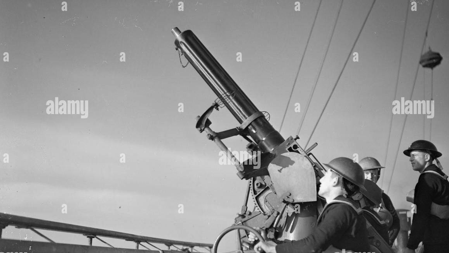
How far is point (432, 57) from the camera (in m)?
4.840
